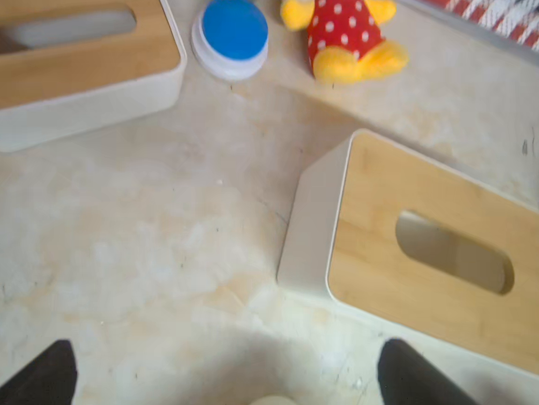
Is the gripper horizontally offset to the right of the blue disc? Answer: no
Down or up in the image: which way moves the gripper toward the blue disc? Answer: up
